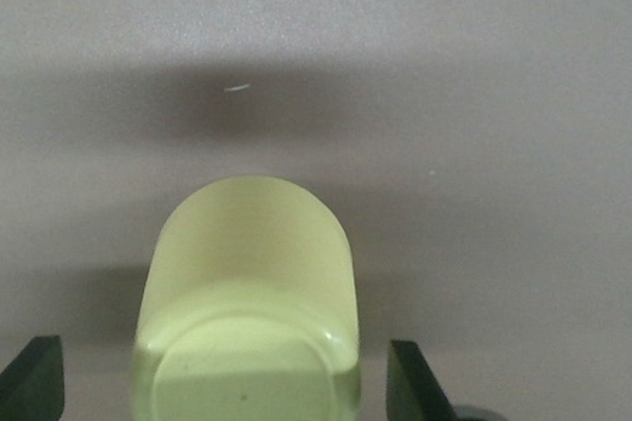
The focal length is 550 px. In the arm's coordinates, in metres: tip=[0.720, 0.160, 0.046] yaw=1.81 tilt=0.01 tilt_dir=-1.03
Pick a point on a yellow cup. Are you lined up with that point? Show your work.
Yellow cup: at (246, 357)
Spot straight below the gripper: (231, 353)
Gap right in the image ≈ 0.005 m
Gap up in the image ≈ 0.018 m
Image right, in the arm's axes = (cos(yaw), sin(yaw)) = (cos(1.81), sin(1.81)) = (-0.237, 0.972)
Image up, in the arm's axes = (-sin(yaw), cos(yaw)) = (-0.972, -0.237)
Move = gap right × image right + gap up × image up = 0.005 × (-0.237, 0.972) + 0.018 × (-0.972, -0.237) = (-0.019, 0.001) m
New position = tip + move = (0.720, 0.160) + (-0.019, 0.001) = (0.701, 0.161) m
Length of the move = √((-0.019)² + 0.001²) = 0.019 m
Lined up (within 0.02 m)? 0.019 < 0.02, so yes
